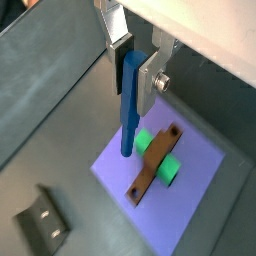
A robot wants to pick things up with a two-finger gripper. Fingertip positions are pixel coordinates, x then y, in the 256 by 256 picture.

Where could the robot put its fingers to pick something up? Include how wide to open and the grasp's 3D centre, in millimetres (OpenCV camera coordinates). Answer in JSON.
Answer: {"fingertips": [[45, 216], [60, 194]], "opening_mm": 54, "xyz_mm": [-191, 153, 408]}

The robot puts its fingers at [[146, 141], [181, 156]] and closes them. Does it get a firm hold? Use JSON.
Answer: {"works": true}

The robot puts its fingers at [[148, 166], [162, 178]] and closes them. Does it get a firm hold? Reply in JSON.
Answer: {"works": false, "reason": "too_narrow"}

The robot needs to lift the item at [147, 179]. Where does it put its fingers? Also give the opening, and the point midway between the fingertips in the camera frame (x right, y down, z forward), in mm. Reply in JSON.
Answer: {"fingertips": [[138, 157], [157, 179]], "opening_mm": 53, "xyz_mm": [47, 64, 327]}

